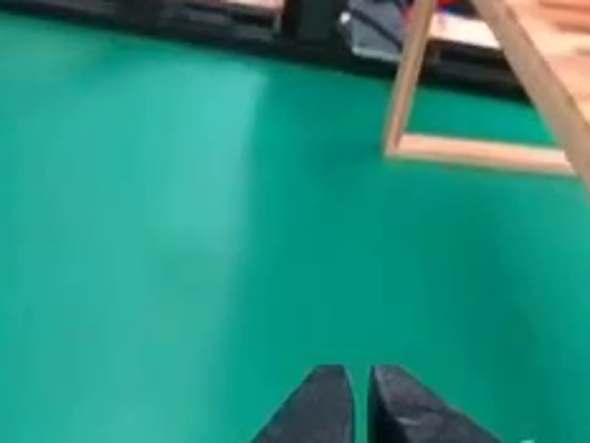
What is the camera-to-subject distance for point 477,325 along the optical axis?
1.463ft

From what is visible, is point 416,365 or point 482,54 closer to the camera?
point 416,365

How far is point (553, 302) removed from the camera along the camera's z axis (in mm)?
474

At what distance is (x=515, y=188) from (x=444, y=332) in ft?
0.580

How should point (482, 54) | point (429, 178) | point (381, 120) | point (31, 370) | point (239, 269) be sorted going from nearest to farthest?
point (31, 370) < point (239, 269) < point (429, 178) < point (381, 120) < point (482, 54)

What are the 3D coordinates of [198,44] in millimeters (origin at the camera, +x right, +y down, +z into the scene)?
(-79, -145, 695)

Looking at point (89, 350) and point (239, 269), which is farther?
point (239, 269)

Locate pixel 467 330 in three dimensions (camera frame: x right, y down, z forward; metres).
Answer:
(0.092, 0.059, 0.441)

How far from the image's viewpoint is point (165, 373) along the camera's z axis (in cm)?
38.3

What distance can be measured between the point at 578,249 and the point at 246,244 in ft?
0.699

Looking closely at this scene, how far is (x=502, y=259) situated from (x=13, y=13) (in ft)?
1.491

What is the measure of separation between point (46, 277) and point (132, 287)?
1.75 inches

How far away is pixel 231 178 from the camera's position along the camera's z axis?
53.4cm

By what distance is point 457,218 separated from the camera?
533 millimetres

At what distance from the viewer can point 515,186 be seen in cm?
57.8

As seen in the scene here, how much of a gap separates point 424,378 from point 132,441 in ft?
0.478

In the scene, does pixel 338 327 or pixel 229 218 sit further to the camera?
pixel 229 218

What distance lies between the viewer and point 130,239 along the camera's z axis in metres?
0.465

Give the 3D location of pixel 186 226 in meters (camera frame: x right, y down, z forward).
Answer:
(-0.063, 0.004, 0.482)

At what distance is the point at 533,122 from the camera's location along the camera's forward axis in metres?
0.665

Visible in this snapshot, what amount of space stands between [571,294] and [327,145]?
19.9 cm

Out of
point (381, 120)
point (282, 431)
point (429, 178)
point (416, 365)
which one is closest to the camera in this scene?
point (282, 431)

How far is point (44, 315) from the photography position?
1.323ft
